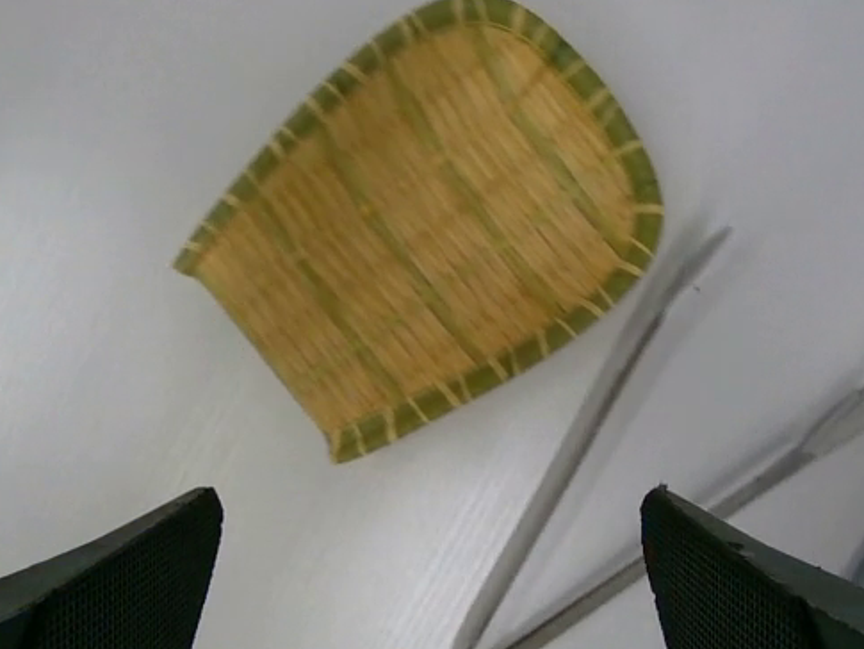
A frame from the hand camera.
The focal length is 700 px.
**Question:** Width of the yellow tray at x=435, y=218 please.
**Answer:** 20.7 cm

